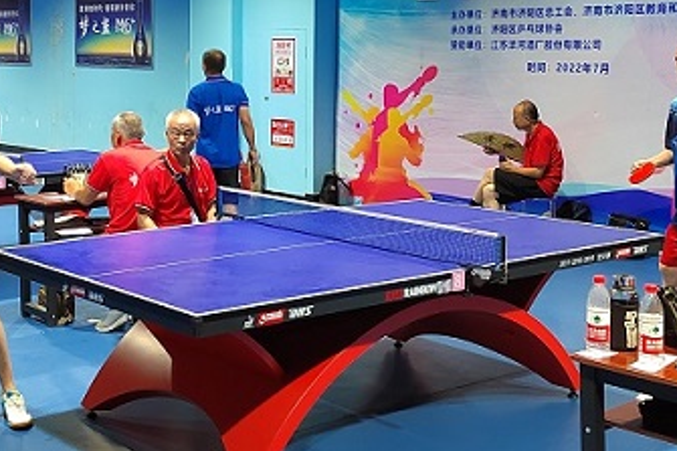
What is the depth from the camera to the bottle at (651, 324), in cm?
323.6
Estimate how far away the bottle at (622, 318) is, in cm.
319.1
